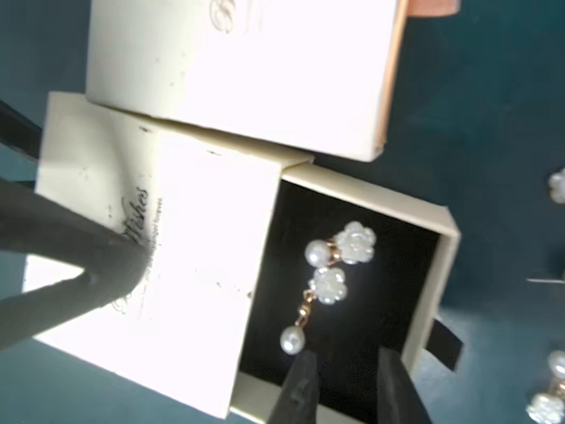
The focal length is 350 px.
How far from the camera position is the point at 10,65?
0.167 m

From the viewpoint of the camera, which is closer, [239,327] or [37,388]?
[239,327]

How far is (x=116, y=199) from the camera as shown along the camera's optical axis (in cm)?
11.7

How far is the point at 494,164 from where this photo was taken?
11.5 cm

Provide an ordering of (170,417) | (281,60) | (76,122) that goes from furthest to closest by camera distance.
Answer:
(170,417), (76,122), (281,60)

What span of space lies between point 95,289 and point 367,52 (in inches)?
3.76

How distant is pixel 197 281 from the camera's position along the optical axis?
113mm

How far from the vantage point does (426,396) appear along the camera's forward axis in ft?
0.452

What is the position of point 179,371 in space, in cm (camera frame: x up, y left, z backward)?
(-4.5, 3.0, -12.1)

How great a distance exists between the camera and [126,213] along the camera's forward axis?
11.7 centimetres

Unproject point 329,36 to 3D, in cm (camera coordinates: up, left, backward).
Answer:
(4.4, -1.3, -9.0)

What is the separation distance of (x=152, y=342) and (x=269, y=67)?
8.6 centimetres

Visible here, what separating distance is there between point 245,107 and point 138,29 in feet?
0.126

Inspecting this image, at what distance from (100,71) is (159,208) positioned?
0.042 meters

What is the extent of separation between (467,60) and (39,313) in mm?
144

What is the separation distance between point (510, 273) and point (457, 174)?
39 millimetres

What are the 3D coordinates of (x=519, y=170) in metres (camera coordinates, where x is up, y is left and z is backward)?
(0.013, -0.083, -0.112)

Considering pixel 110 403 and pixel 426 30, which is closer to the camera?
pixel 426 30

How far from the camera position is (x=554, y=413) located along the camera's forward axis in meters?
0.121

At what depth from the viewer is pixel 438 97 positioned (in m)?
0.116

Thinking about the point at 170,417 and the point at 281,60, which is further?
the point at 170,417

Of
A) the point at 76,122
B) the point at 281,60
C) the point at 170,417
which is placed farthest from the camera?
the point at 170,417

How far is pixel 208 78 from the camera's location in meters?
0.102
